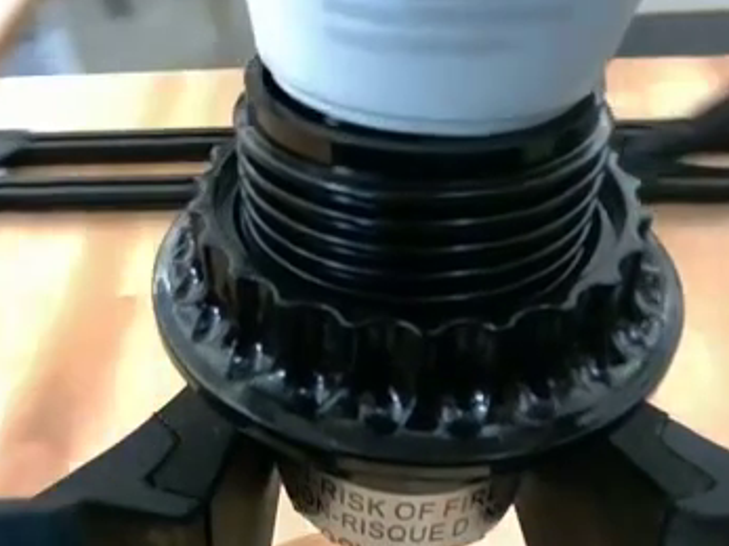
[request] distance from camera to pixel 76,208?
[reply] 51.2 cm.
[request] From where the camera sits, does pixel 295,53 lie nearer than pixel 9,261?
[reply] Yes.
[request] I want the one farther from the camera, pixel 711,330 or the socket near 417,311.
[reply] Pixel 711,330.
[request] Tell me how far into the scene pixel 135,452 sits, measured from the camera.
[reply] 6.6 cm.
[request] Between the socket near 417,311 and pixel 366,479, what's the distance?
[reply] 1.8 cm.
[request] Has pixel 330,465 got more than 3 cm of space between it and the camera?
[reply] Yes.
